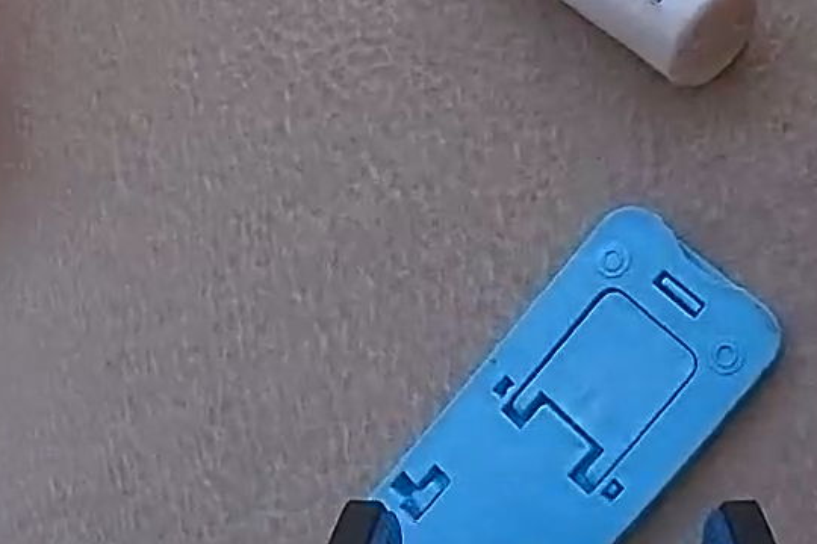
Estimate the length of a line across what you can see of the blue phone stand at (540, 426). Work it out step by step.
True size: about 3.5 cm
Endpoints: (475, 370), (643, 514)
Size in pixels = sqrt((643 - 475)^2 + (514 - 370)^2) = 221 px
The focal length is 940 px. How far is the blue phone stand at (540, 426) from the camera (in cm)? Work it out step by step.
Depth = focal length * true size / size in pixels = 940 * 3.5 / 221 = 14.9 cm
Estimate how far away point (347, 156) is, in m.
0.179
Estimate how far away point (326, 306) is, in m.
0.174
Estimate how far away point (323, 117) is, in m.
0.183
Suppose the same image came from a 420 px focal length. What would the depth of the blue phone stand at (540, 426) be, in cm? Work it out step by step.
Depth = focal length * true size / size in pixels = 420 * 3.5 / 221 = 6.7 cm
